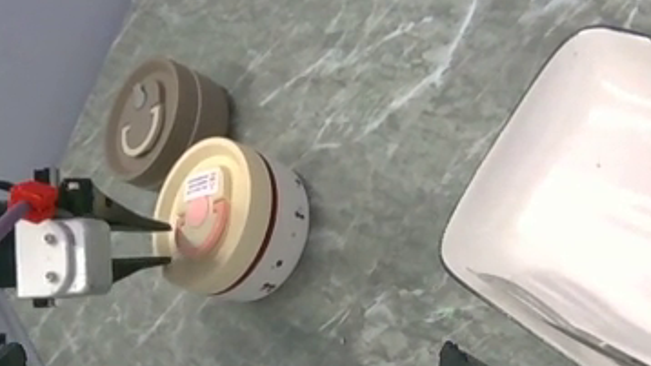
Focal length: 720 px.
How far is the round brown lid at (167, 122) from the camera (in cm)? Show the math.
Real span ≈ 10.9 cm
Edges: (136, 185), (193, 71)
Span in the image = √((193 − 136)² + (185 − 71)²) = 127 px
Depth = focal length × real span ÷ span in the image = 720 × 10.9 ÷ 127 = 61.8 cm
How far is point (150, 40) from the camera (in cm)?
77.5
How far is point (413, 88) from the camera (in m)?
0.49
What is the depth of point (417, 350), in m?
0.45
